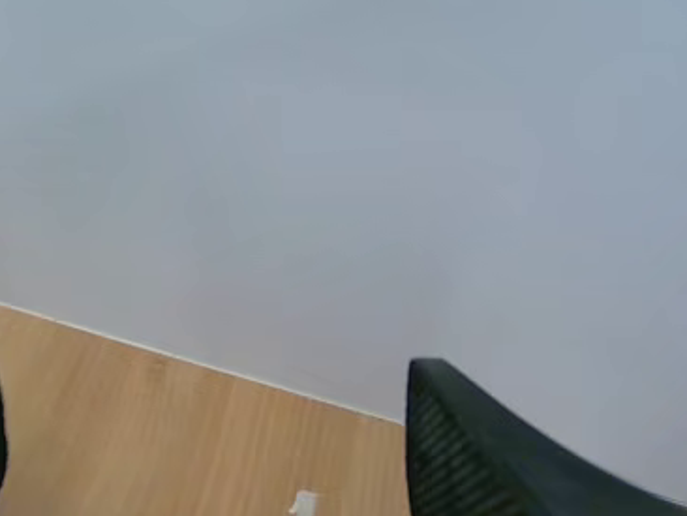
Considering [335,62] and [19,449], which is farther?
[19,449]

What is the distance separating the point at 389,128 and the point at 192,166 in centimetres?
9.7

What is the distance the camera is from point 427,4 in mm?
245

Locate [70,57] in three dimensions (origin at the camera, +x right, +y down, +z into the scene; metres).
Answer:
(-0.116, -0.085, 0.295)

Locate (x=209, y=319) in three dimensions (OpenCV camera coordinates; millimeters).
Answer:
(-80, 36, 430)

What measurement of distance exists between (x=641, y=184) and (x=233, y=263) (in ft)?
0.65

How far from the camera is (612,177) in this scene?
0.29m

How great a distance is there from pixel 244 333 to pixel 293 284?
0.07 m

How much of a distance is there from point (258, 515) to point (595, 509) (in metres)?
0.38

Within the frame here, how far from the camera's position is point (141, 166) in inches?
13.33

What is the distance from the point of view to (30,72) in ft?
1.00

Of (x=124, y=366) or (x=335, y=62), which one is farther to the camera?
(x=124, y=366)

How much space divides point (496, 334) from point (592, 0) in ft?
0.62

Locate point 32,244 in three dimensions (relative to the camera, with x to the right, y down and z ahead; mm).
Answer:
(-180, -7, 411)

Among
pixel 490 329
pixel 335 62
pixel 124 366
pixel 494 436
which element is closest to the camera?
pixel 494 436

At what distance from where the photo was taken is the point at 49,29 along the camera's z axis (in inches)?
11.23

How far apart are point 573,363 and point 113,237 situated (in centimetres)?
24.9

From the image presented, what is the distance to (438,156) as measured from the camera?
297 millimetres

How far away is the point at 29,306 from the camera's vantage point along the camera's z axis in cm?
46.8

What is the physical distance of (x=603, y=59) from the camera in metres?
0.25

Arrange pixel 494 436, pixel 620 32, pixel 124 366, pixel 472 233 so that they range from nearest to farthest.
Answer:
1. pixel 494 436
2. pixel 620 32
3. pixel 472 233
4. pixel 124 366

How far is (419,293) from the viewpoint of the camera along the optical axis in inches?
14.49

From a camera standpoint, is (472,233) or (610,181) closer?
(610,181)
